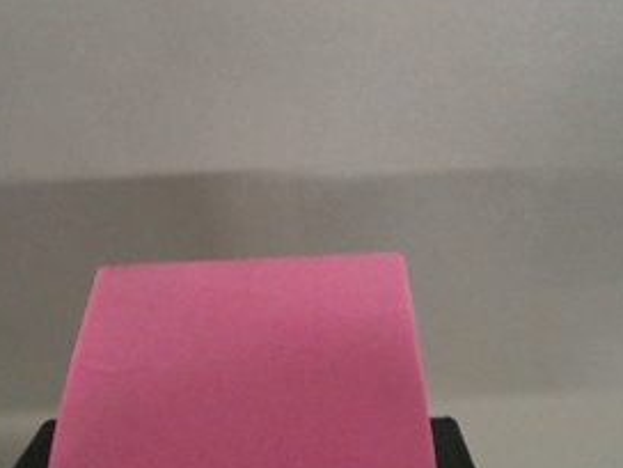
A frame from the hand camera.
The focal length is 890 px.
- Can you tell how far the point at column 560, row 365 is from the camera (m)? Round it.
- Looks like 0.28 meters.
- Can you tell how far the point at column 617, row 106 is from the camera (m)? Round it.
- Looks like 0.23 meters.
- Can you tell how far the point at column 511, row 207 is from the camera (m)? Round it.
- Looks like 0.25 meters.
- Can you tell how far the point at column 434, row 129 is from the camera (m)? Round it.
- Looks like 0.23 meters.
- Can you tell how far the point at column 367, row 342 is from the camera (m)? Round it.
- Looks like 0.15 meters.
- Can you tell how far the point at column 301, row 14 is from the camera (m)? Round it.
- Looks like 0.21 meters.
